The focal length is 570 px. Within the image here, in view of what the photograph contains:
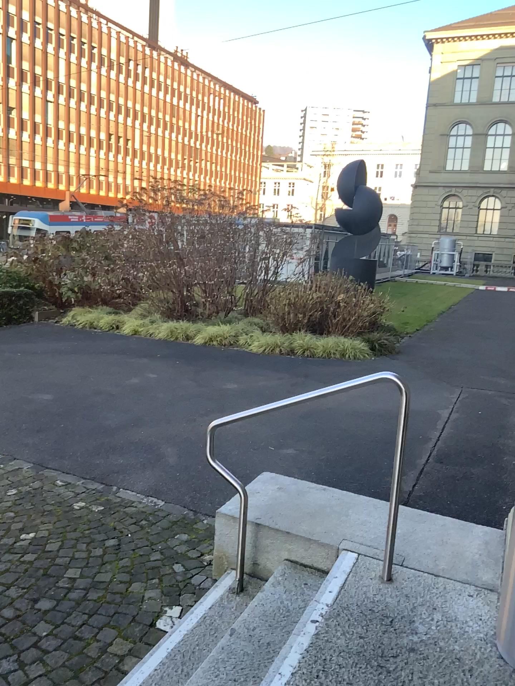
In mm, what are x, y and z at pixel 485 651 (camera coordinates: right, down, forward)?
(896, 1236, 2234)

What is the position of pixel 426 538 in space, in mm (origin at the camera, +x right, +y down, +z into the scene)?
(918, 1098, 3084)

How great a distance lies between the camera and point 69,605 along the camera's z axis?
9.78 ft

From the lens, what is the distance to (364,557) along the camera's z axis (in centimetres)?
286

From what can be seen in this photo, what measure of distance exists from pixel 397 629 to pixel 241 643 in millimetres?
650

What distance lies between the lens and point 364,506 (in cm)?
340

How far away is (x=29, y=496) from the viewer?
417 centimetres

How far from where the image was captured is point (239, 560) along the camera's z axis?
10.2 feet

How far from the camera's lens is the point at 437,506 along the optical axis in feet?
14.6

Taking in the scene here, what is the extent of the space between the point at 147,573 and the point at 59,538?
70 centimetres

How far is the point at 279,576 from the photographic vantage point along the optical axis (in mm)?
2920

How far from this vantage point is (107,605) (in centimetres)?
299

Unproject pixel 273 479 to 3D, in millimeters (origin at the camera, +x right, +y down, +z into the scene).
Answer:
(111, 936, 3703)

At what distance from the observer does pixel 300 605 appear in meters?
2.63
